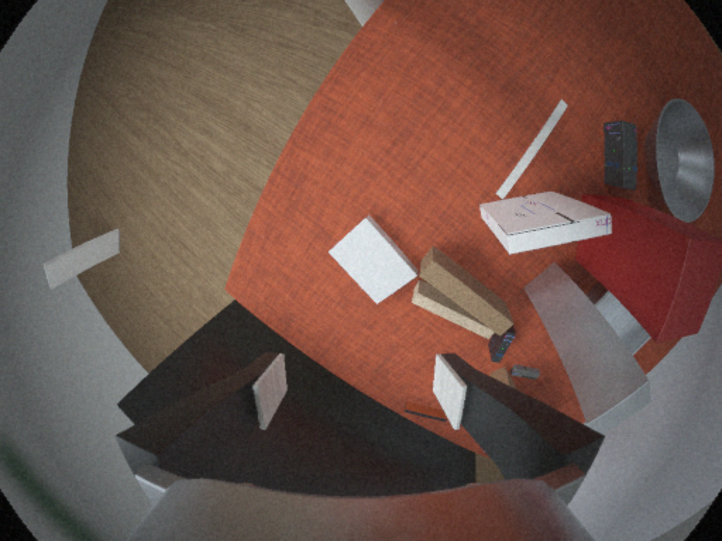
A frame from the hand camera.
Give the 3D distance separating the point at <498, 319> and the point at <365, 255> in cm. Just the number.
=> 19.7
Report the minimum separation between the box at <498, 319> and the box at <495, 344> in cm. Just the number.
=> 1.3
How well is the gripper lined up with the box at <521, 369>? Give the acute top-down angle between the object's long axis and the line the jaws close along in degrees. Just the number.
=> 10
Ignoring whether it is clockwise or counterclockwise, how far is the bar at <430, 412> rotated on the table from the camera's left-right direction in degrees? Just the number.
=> 12
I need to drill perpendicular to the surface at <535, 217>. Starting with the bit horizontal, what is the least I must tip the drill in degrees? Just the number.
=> 0
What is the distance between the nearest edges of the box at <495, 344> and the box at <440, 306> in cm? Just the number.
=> 1.8
